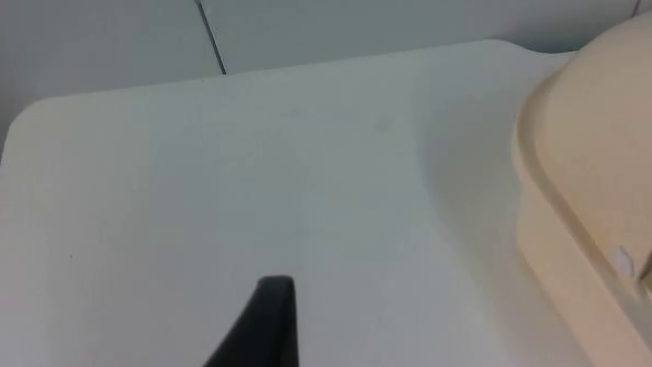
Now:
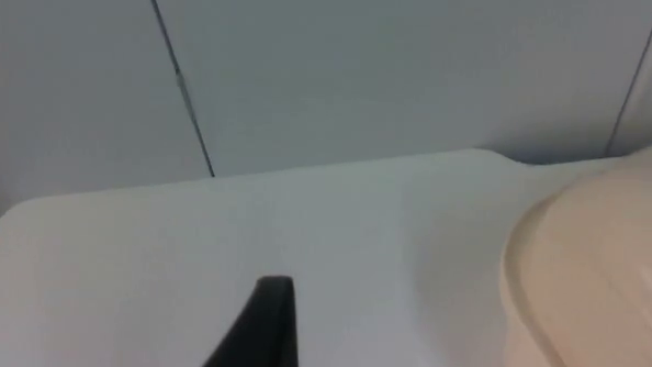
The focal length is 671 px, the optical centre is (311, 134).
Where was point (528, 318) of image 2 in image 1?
[539, 182]
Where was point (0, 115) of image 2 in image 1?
[8, 10]
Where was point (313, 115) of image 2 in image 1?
[322, 6]
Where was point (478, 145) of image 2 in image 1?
[490, 36]
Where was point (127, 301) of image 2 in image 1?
[145, 192]
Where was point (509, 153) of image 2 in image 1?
[522, 44]
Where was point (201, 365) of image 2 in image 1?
[219, 248]
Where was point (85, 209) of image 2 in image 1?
[98, 108]
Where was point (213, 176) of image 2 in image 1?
[224, 73]
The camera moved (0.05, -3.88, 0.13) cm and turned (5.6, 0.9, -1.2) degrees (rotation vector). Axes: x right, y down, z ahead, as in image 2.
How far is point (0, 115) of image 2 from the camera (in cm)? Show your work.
In image 1: (8, 10)
Lens distortion: small
Without the rotation = (8, 10) rotated by (-5.6, -0.9, 1.2) degrees = (1, 70)
Disparity in y = 70 - 115 = -45 px
Pixels from centre = 70 - 134 = -64 px
Depth = (focal length * move down - pixels from centre * move ahead) / disparity = (671 * (-3.88) - (-64) * 0.13) / (-45) = (-2603.48 - (-8.32)) / (-45) = -2595.16 / (-45) = 57.7 cm
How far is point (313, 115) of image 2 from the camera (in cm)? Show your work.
In image 1: (322, 6)
Lens distortion: small
Without the rotation = (322, 6) rotated by (-5.6, -0.9, 1.2) degrees = (313, 73)
Disparity in y = 73 - 115 = -42 px
Pixels from centre = 73 - 134 = -61 px
Depth = (focal length * move down - pixels from centre * move ahead) / disparity = (671 * (-3.88) - (-61) * 0.13) / (-42) = (-2603.48 - (-7.93)) / (-42) = -2595.55 / (-42) = 61.8 cm
